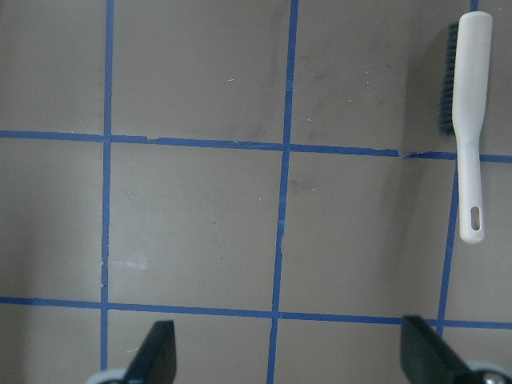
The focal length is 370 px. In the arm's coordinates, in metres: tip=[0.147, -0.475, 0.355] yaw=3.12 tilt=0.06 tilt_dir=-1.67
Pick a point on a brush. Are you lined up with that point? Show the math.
Brush: at (468, 119)
Going straight down, the gripper lands at: (267, 224)
Gap right in the image ≈ 0.244 m
Gap up in the image ≈ 0.128 m
Image right, in the arm's axes = (cos(yaw), sin(yaw)) = (cos(3.12), sin(3.12)) = (-1.000, 0.022)
Image up, in the arm's axes = (-sin(yaw), cos(yaw)) = (-0.022, -1.000)
Move = gap right · image right + gap up · image up = 0.244 · (-1.000, 0.022) + 0.128 · (-0.022, -1.000) = (-0.247, -0.123) m
Goal = tip + move = (0.147, -0.475) + (-0.247, -0.123) = (-0.100, -0.598) m
Distance to move = √((-0.247)² + (-0.123)²) = 0.276 m
Lined up (within 0.02 m)? 0.276 ≥ 0.02, so no
